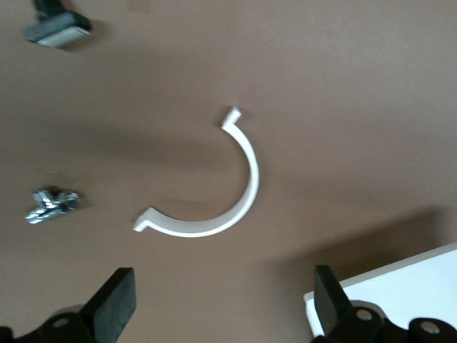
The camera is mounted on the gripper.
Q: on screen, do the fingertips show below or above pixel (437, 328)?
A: In the shot, the fingertips are above pixel (437, 328).
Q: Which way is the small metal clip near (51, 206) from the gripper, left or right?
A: I'd say left.
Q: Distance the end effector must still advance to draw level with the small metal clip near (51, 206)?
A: 18.8 cm.
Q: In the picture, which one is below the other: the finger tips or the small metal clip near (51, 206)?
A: The finger tips appear below the small metal clip near (51, 206) in the picture.
